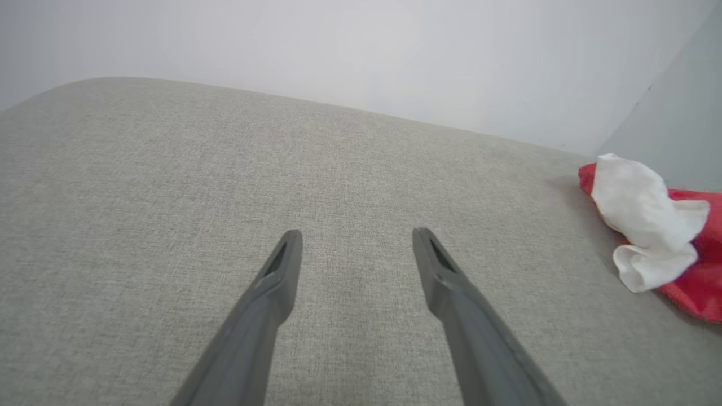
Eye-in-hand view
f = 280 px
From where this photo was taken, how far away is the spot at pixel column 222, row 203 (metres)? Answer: 0.20
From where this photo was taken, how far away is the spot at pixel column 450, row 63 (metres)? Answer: 0.52
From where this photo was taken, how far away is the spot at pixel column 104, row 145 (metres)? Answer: 0.23
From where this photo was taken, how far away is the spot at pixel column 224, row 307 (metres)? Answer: 0.15
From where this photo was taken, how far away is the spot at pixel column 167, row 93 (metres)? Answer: 0.33
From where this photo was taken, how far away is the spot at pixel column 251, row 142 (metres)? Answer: 0.27
